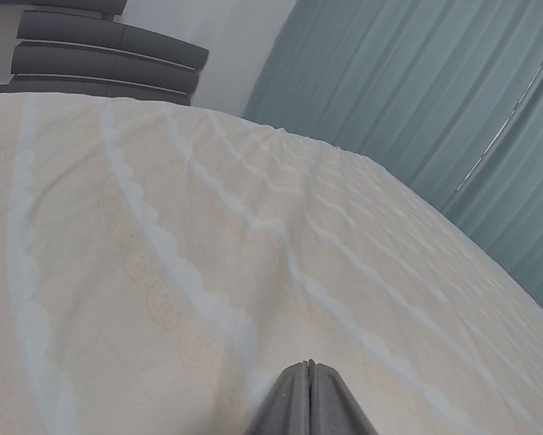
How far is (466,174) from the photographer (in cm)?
100.2

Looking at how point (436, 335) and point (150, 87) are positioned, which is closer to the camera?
point (436, 335)

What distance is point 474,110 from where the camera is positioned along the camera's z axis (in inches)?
36.80

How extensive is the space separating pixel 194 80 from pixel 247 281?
6.077ft

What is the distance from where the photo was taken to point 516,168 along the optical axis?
81.9cm

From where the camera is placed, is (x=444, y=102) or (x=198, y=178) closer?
(x=198, y=178)

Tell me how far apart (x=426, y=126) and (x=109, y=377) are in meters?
1.503

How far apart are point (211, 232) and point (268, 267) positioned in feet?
0.153

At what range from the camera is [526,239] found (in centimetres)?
80.1

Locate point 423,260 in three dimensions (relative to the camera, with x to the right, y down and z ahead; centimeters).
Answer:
(21.2, 5.7, 28.9)

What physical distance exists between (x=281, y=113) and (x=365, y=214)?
167.9cm

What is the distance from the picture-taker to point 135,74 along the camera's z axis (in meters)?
1.305

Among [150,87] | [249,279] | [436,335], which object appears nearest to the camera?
[249,279]

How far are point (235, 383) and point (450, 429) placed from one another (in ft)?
0.442

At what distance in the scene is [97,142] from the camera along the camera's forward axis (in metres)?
0.188

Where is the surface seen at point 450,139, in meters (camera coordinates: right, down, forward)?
(0.931, -0.447, 1.044)

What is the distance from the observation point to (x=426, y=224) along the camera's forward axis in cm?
50.4

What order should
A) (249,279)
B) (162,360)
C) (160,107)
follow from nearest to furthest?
(162,360), (249,279), (160,107)

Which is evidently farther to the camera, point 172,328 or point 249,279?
point 249,279

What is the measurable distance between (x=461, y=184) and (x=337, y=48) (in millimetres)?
1183

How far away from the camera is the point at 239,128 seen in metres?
0.383

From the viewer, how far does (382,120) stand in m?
1.299

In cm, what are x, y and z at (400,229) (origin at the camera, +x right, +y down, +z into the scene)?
(21.1, 1.7, 35.8)
